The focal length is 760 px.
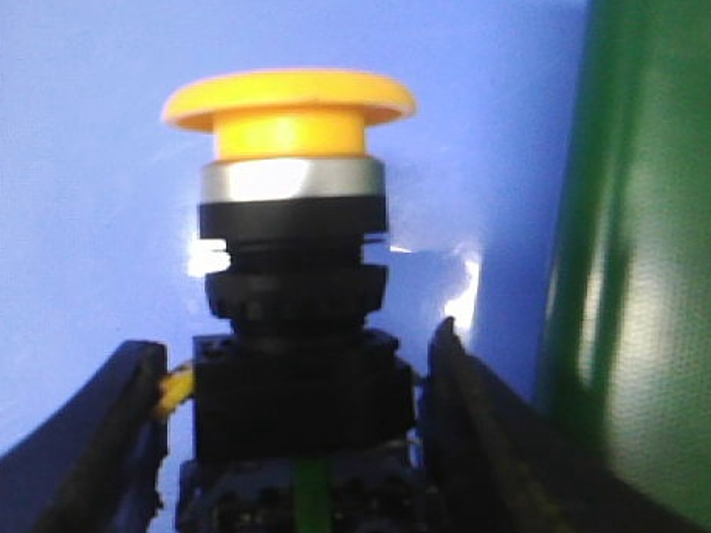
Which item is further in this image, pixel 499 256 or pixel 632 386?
pixel 499 256

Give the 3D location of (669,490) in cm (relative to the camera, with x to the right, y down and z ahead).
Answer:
(4.6, 3.3, 11.8)

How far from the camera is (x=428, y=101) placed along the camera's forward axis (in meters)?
0.183

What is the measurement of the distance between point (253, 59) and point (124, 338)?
78 millimetres

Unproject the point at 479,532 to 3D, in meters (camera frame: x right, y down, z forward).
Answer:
(0.015, 0.032, 0.095)

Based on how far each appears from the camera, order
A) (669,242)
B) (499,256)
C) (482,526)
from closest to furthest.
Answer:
(482,526) < (669,242) < (499,256)

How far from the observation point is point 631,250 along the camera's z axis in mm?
119

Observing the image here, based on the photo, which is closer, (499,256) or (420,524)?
(420,524)

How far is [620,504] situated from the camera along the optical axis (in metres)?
0.080

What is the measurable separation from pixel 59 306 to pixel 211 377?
103 mm

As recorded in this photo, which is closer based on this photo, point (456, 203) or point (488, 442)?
point (488, 442)

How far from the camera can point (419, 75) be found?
184 millimetres

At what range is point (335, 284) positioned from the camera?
11.0 centimetres

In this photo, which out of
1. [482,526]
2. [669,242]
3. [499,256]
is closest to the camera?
[482,526]

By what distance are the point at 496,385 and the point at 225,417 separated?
3.8cm

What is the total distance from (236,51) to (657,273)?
11.7 centimetres

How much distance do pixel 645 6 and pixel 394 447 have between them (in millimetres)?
77

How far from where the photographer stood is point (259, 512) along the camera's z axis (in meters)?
0.106

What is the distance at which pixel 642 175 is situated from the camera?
11.8cm

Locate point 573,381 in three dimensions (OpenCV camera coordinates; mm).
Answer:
(34, 18, 122)

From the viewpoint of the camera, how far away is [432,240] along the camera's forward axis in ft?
0.599

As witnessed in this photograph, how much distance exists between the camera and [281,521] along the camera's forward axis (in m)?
0.106
